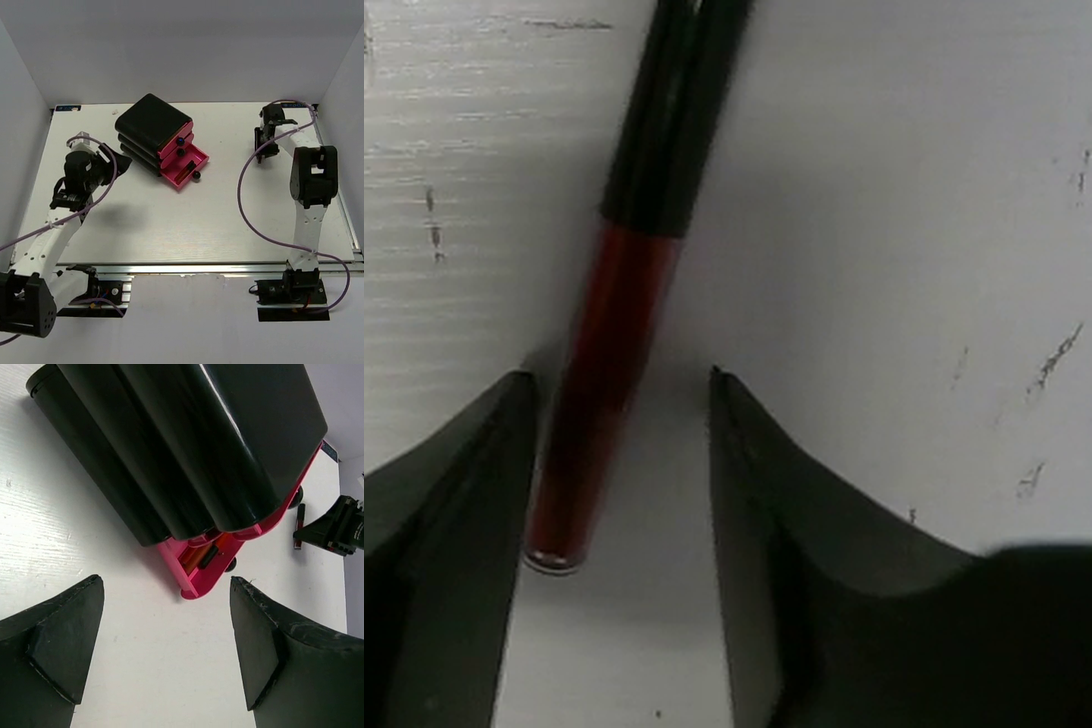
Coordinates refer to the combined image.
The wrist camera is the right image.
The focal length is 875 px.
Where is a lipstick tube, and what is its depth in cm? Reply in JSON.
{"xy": [639, 251], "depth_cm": 13.2}
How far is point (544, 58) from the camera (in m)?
0.127
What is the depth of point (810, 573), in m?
0.068
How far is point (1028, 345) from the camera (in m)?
0.149
